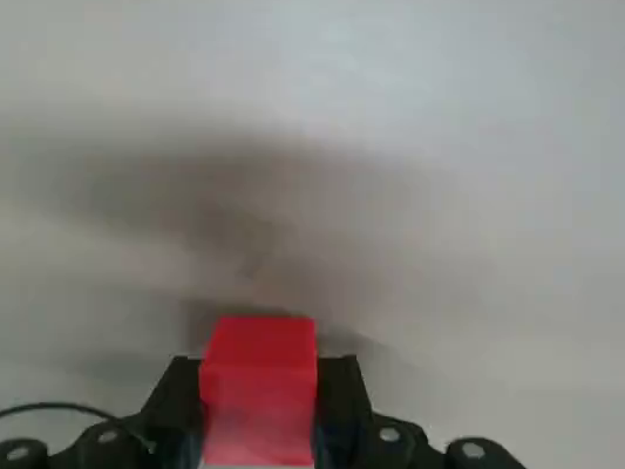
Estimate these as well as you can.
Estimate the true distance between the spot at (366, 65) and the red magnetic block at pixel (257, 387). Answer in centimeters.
10.7 centimeters

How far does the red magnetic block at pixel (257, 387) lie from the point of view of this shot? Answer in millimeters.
122 millimeters

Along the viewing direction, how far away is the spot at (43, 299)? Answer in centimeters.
16.5 centimeters

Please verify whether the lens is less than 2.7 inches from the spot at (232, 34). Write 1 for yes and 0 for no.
0

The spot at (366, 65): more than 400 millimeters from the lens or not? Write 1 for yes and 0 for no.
0

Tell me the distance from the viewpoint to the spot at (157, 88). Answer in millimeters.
149 millimeters

